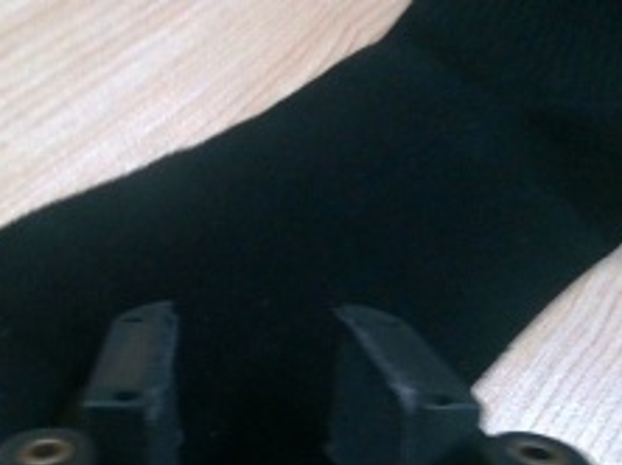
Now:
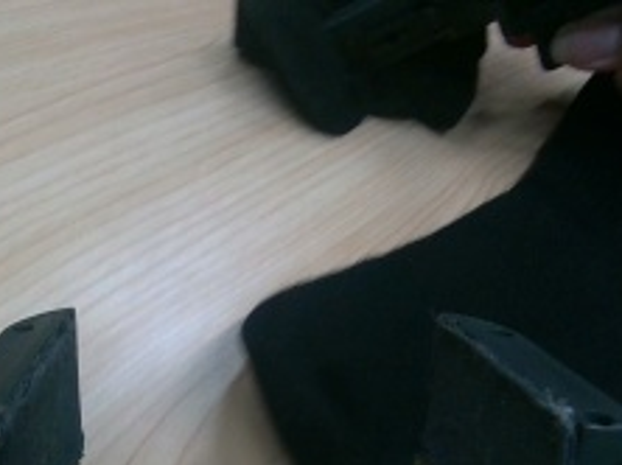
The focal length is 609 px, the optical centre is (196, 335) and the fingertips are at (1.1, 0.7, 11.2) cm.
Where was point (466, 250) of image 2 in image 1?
[308, 128]
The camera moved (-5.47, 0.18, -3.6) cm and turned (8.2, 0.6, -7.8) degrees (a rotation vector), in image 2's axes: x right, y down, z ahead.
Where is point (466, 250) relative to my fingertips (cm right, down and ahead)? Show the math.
In image 1: (308, 128)
Lens distortion: small
Corrected for the turn = (308, 128) rotated by (-8.2, -0.6, 7.8) degrees = (318, 237)
Disparity in x = 318 − 466 = -148 px
Pixels from centre = 318 − 196 = 122 px
Depth = (focal length × move right − pixels from centre × move ahead) / disparity = (609 × (-5.47) − 122 × (-3.6)) / (-148) = (-3331.23 − (-439.2)) / (-148) = -2892.03 / (-148) = 19.5 cm
Right of the camera = (x − centre x) × depth / focal length = (466 − 196) × 19.5 / 609 = 8.6 cm
Down from the camera = (y − centre y) × depth / focal length = (250 − 335) × 19.5 / 609 = -2.7 cm
From the fingertips = (right, down, depth) − fingertips = (8.6, -2.7, 19.5) − (1.1, 0.7, 11.2) = (7.5, -3.4, 8.3) cm
Is that point where the fingertips would close? no
